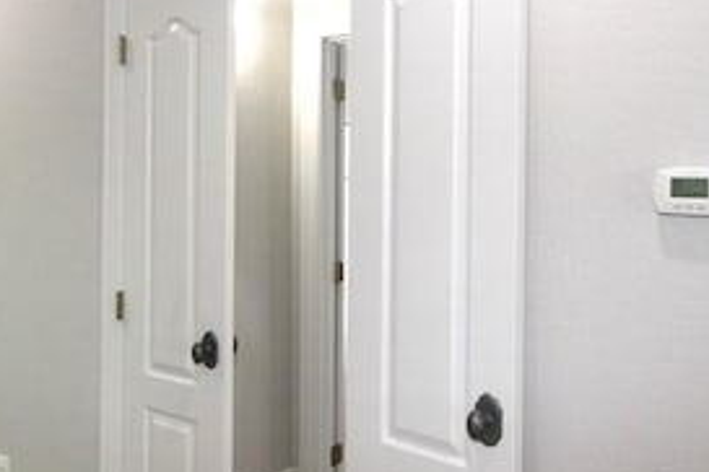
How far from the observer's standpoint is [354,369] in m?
1.84

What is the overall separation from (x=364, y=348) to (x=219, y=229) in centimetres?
62

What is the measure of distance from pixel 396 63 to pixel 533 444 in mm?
924

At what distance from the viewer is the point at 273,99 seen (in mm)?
3153

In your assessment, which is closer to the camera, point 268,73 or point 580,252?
point 580,252

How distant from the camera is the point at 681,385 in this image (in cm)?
156

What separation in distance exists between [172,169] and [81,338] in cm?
74

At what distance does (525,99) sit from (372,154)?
37 cm

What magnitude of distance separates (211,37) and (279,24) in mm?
1085

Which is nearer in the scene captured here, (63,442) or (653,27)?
(653,27)

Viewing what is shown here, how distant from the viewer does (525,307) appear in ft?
5.59

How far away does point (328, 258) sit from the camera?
11.0 ft

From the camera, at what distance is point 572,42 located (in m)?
1.61

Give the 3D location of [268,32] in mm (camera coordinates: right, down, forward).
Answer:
(-374, -886, 3096)

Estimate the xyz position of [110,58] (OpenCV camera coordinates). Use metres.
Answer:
(-0.81, -0.59, 2.35)

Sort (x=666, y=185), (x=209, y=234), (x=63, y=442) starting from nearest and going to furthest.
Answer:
(x=666, y=185), (x=209, y=234), (x=63, y=442)

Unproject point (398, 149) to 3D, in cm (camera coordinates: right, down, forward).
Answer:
(10, -21, 171)

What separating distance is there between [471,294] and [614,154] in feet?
1.40

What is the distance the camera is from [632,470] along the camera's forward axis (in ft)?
5.33

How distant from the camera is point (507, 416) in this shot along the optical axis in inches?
63.3

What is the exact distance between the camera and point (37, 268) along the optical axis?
105 inches

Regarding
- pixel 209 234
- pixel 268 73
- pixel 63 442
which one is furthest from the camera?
pixel 268 73

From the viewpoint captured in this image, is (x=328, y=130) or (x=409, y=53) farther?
(x=328, y=130)
